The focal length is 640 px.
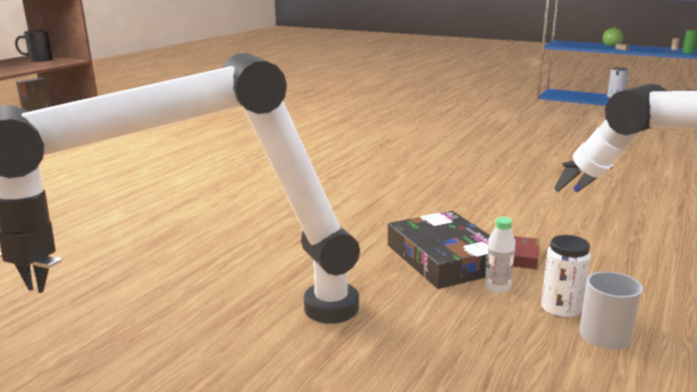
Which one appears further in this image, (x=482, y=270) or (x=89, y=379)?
(x=482, y=270)

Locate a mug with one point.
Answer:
(609, 311)

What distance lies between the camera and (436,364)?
999 millimetres

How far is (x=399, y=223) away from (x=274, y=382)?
52.1 centimetres

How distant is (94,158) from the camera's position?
2.009 metres

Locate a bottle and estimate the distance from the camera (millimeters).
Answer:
[500, 257], 1181 millimeters

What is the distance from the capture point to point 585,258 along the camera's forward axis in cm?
108.0

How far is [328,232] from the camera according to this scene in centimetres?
106.5

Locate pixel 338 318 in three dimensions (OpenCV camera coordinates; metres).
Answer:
(-0.018, 0.214, 1.107)

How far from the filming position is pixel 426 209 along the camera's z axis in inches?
62.64

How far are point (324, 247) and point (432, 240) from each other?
31.9 centimetres

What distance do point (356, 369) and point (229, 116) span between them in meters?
1.670

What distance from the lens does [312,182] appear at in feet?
3.357

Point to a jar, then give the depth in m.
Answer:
[566,276], 1.085 m

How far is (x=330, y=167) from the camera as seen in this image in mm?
1902

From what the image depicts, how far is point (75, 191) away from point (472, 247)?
3.606ft

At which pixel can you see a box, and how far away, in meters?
(441, 247), 1.264 meters

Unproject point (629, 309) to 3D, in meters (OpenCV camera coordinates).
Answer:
(0.449, 0.181, 1.004)

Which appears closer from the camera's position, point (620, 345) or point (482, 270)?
point (620, 345)

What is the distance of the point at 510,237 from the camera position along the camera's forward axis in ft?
3.859
